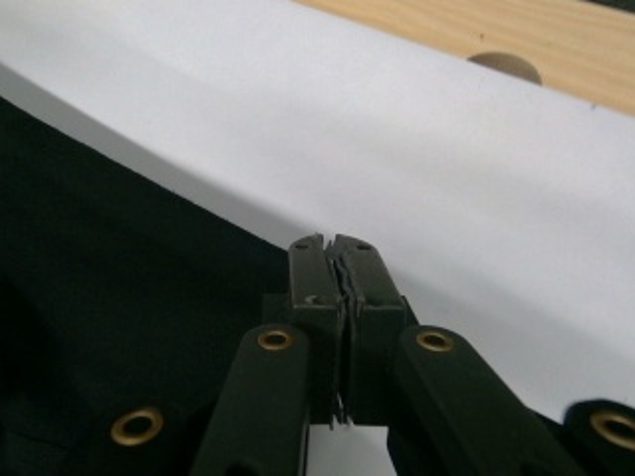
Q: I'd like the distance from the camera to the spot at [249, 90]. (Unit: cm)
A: I'd say 25.3 centimeters.
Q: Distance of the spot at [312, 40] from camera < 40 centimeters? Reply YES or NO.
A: YES
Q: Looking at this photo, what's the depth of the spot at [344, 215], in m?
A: It's about 0.215 meters away.
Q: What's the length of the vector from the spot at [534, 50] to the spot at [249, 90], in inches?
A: approx 6.9 inches
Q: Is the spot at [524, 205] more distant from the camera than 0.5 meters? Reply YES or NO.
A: NO
